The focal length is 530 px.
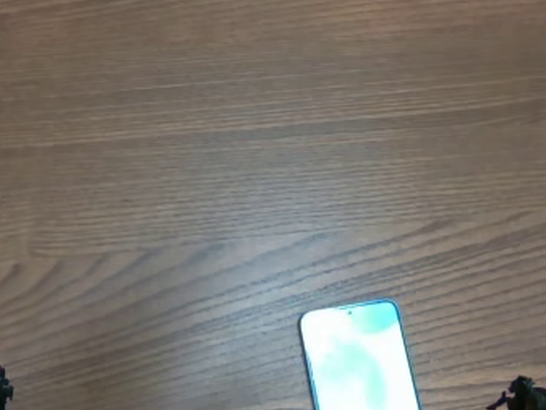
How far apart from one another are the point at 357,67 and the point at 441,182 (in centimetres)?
12.2

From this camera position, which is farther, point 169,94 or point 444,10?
point 444,10

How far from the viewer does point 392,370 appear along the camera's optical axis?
1.244 feet

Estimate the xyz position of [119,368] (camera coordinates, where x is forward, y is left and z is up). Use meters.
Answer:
(0.361, 0.107, -0.114)

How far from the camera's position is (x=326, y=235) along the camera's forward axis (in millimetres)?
412

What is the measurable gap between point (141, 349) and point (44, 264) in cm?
9.3

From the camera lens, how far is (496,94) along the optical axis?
474 millimetres

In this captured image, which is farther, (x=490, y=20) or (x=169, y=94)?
(x=490, y=20)

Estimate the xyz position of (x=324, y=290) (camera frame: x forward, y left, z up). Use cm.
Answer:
(39.9, -3.9, -6.5)

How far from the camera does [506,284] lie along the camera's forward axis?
421 mm

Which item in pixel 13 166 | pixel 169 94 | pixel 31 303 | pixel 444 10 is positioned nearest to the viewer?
pixel 31 303

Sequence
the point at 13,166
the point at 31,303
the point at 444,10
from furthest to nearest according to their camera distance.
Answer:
1. the point at 444,10
2. the point at 13,166
3. the point at 31,303

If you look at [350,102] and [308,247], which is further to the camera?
[350,102]

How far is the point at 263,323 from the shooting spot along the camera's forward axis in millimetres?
385

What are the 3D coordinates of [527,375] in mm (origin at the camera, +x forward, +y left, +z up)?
(401, -195, -131)

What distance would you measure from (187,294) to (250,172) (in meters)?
0.107

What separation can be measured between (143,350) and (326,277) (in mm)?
145

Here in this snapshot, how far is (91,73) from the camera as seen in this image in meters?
0.425

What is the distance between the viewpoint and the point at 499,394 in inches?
15.52

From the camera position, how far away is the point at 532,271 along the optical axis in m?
0.428

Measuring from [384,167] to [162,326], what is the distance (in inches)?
8.53

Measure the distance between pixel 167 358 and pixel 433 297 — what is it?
0.207 metres

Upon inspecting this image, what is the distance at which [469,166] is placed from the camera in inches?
17.66
